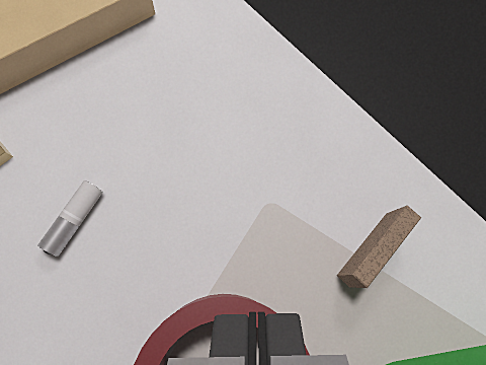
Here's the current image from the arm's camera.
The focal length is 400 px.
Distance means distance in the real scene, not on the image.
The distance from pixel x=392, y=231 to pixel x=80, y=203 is 201 millimetres.
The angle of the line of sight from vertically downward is 14°.
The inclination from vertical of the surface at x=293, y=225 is 90°.
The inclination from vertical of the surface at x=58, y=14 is 90°.
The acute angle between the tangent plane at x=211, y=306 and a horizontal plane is 0°.
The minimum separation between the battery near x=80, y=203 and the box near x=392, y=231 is 170 millimetres.
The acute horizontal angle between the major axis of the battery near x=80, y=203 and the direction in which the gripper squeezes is 60°.
